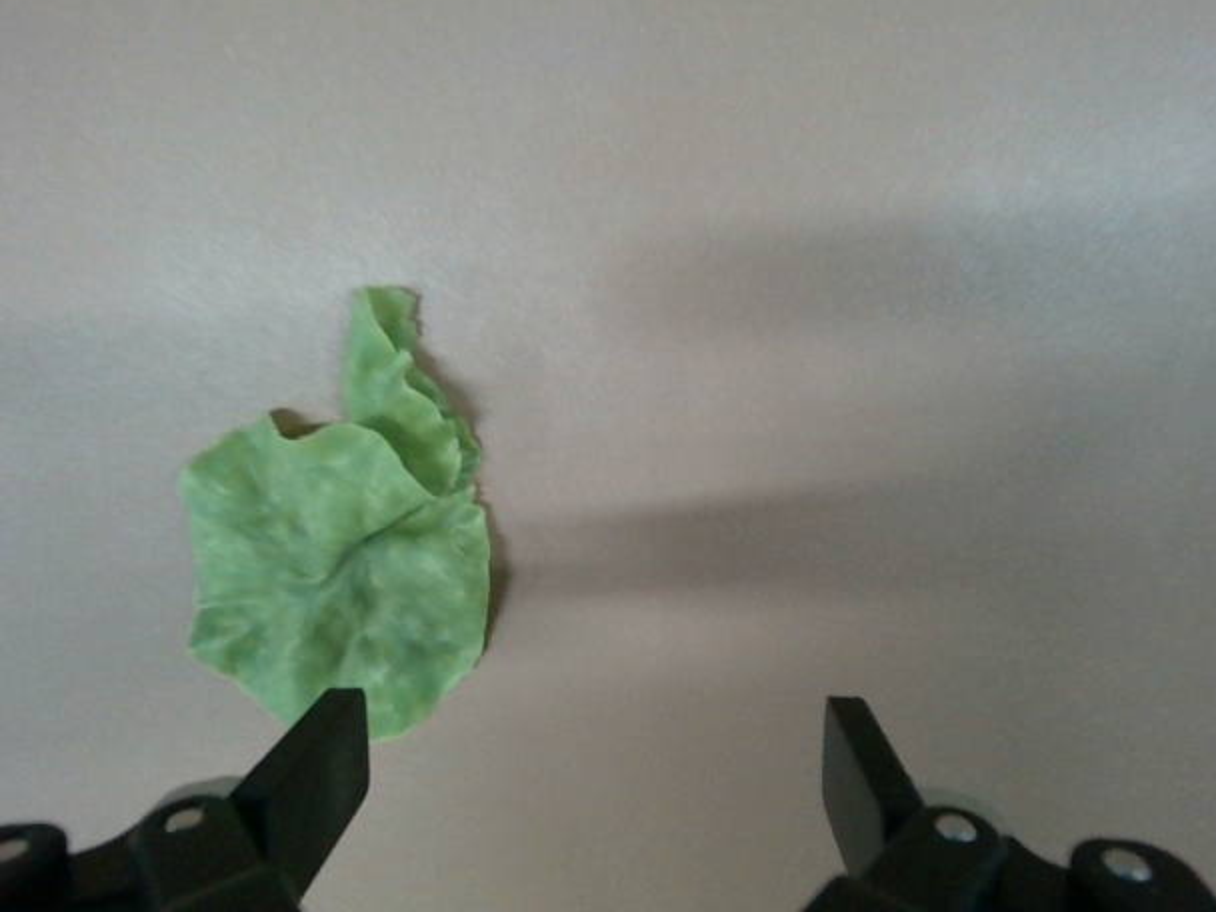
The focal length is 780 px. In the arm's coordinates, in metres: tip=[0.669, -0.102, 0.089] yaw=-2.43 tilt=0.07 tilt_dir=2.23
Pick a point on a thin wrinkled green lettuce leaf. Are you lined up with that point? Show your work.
Thin wrinkled green lettuce leaf: pixel (345, 549)
Going straight down, the gripper lands at: (616, 582)
Gap right in the picture ≈ -0.084 m
Gap up in the picture ≈ 0.018 m
Picture right, in the arm's axes = (cos(yaw), sin(yaw)) = (cos(-2.43), sin(-2.43)) = (-0.757, -0.653)
Picture up, in the arm's axes = (-sin(yaw), cos(yaw)) = (0.653, -0.757)
Move = gap right × picture right + gap up × picture up = -0.084 × (-0.757, -0.653) + 0.018 × (0.653, -0.757) = (0.075, 0.041) m
Target = tip + move = (0.669, -0.102) + (0.075, 0.041) = (0.744, -0.061) m
Distance to move = √(0.075² + 0.041²) = 0.085 m
Lined up (within 0.02 m)? 0.085 ≥ 0.02, so no
